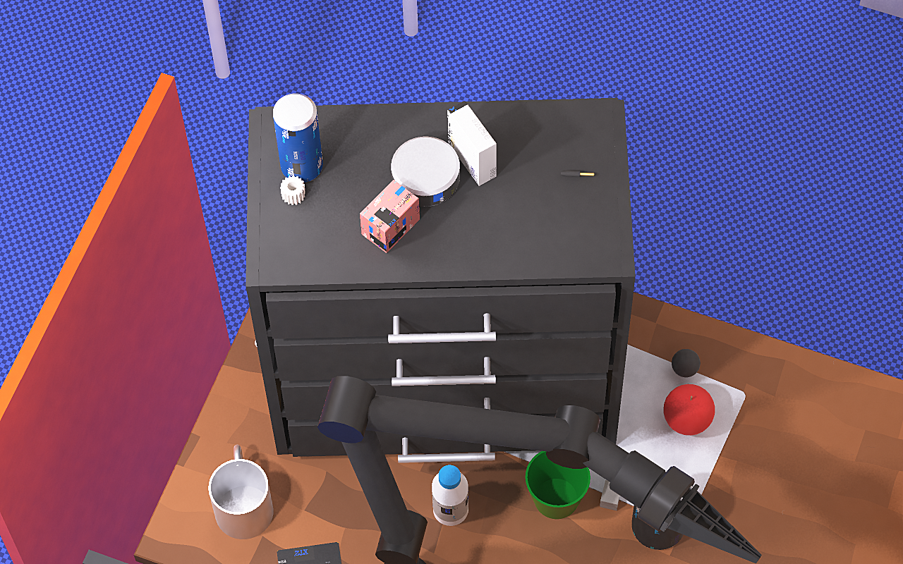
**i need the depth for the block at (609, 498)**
3.41 meters

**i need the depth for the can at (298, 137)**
2.98 meters

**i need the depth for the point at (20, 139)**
4.77 meters

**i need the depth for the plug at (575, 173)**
3.07 meters

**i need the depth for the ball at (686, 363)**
3.49 meters

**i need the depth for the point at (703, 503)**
3.03 meters

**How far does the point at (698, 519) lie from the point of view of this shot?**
3.00 meters

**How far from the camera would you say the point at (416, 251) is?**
3.04 meters

